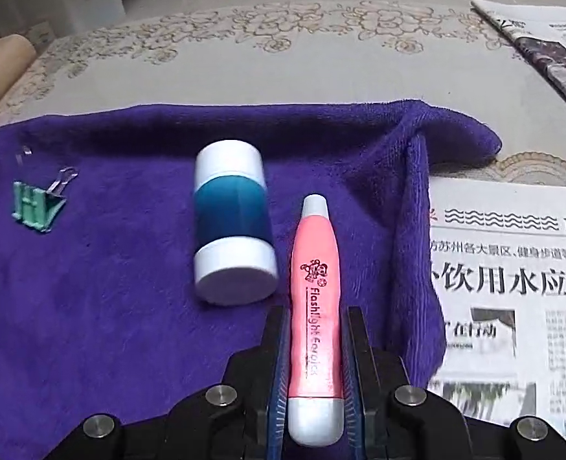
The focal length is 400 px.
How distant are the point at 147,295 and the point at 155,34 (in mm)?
314

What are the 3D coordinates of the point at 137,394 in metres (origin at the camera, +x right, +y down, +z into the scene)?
(-0.068, 0.076, 0.166)

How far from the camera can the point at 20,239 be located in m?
0.234

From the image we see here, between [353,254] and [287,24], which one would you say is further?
[287,24]

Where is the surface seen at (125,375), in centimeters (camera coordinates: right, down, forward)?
(-7.6, 6.9, 17.2)

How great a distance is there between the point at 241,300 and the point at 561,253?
165 mm

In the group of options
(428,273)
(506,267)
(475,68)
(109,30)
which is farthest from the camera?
(109,30)

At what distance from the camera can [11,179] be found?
0.264 metres

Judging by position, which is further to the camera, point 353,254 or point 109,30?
point 109,30

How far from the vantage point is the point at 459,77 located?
0.868 feet

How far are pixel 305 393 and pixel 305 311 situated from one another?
0.026 m

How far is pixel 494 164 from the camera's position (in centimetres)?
21.4

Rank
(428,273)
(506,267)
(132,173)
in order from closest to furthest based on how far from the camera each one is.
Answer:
(428,273) → (506,267) → (132,173)

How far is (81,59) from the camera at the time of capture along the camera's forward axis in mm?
387

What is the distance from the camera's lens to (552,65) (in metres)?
0.248

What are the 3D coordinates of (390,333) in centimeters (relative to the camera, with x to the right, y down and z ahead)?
(4.3, 4.2, 15.4)

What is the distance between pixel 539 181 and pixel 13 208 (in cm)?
36.1

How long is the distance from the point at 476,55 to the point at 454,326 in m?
0.234

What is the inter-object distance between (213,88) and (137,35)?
180 mm

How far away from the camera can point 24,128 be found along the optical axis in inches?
10.26

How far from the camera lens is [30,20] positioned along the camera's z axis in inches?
46.34

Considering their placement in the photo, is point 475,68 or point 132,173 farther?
point 475,68

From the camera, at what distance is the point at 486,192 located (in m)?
0.203
